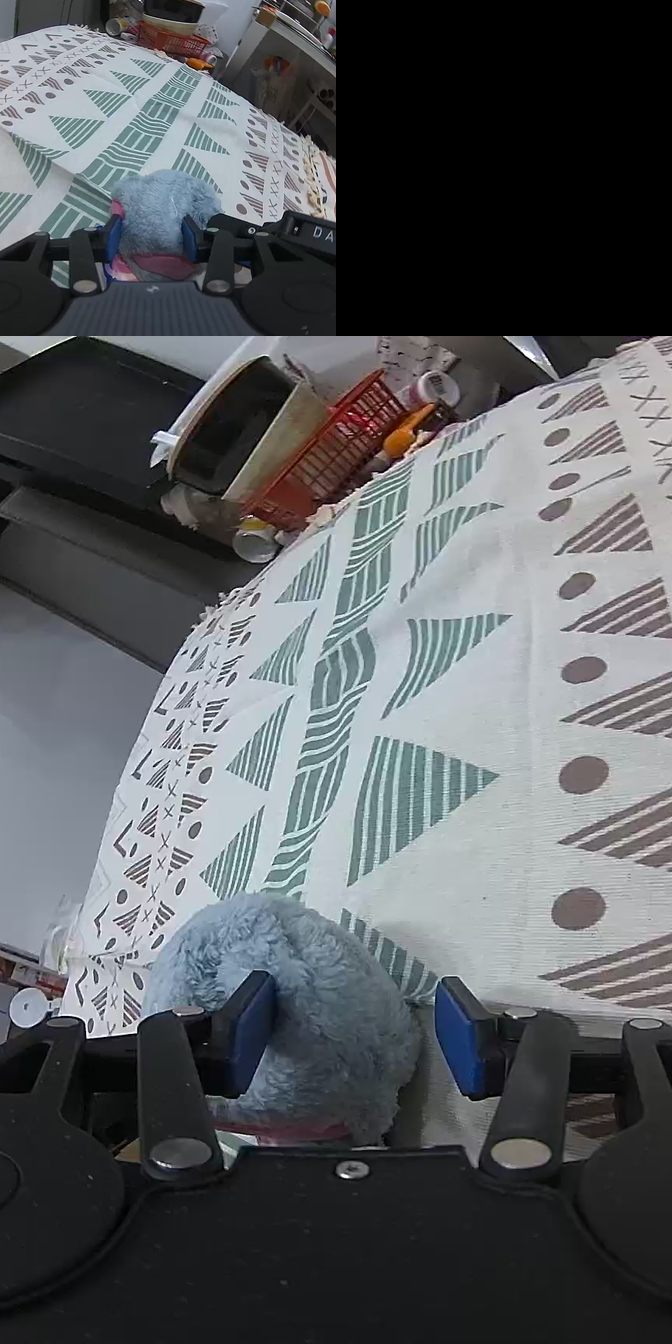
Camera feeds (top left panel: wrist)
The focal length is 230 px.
Prompt: At what distance from the camera does the patterned tablecloth at column 124, row 90 appear? Use millimeters. Format: JSON
Response: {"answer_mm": 365}

Prompt: At what distance from the camera does point column 283, row 251 appear? Use millimeters. Format: JSON
Response: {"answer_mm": 83}

Prompt: At what distance from the camera does the red basket at column 170, row 38 appear? Use millimeters. Format: JSON
Response: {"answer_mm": 503}

Prompt: At what distance from the camera does point column 10, row 149 appear? Use millimeters. Format: JSON
Response: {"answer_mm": 216}

Prompt: At what distance from the camera does the fluffy light-blue plush toy at column 164, row 206 appear? Use millimeters. Format: JSON
Response: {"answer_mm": 144}

